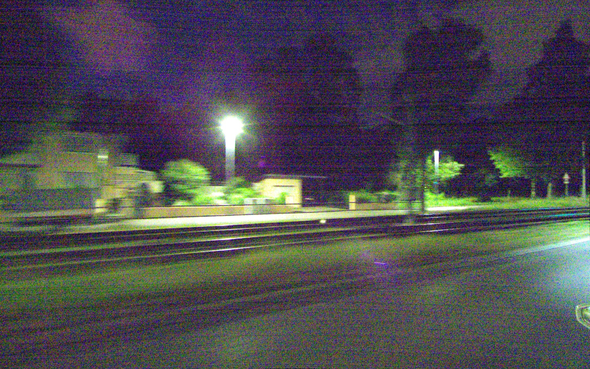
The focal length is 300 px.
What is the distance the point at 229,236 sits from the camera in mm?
8654

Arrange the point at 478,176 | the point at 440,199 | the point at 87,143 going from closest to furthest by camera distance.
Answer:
the point at 87,143 → the point at 440,199 → the point at 478,176

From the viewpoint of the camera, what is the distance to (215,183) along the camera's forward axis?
2904cm

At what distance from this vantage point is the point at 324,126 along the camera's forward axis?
40.3 meters

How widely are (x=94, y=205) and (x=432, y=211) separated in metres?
17.8

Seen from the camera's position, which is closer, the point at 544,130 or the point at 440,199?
the point at 544,130

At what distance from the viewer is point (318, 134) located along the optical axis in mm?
39969

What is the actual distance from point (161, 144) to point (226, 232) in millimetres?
37114

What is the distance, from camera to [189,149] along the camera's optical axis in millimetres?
44733

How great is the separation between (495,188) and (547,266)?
170 feet

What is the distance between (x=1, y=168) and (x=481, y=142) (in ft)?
161

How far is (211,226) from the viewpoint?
11.9 m

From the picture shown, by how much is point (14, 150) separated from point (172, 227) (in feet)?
22.7

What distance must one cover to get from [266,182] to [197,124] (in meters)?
25.4

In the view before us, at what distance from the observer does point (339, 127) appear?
3892 centimetres

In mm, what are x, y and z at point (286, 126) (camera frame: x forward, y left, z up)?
(37121, 1341, 7075)

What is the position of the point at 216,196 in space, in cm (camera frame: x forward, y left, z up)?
(2126, 565, -69)

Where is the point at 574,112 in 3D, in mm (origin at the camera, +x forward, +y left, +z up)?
(28738, -26315, 6766)

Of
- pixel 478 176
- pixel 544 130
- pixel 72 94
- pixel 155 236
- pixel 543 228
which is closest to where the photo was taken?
pixel 155 236

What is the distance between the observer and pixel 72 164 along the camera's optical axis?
23.1 m

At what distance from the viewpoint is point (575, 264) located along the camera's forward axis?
614 centimetres

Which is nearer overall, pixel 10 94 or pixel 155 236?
pixel 155 236

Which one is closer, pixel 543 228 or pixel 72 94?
pixel 543 228
